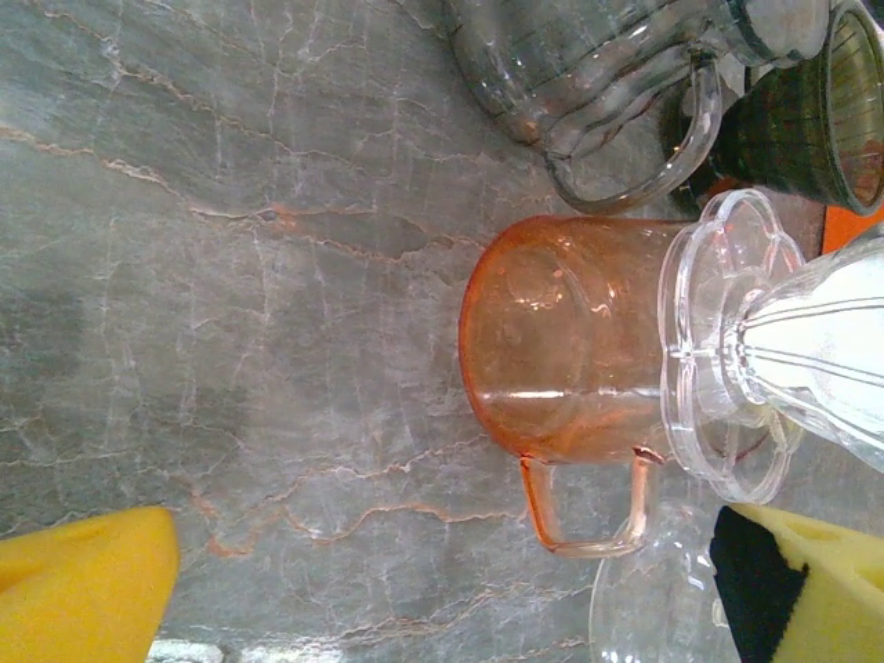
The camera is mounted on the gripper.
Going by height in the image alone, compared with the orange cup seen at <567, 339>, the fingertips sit lower.
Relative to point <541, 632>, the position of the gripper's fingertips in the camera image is higher.
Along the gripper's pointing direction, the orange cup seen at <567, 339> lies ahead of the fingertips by 8.8 centimeters.
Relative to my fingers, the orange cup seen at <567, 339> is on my right.
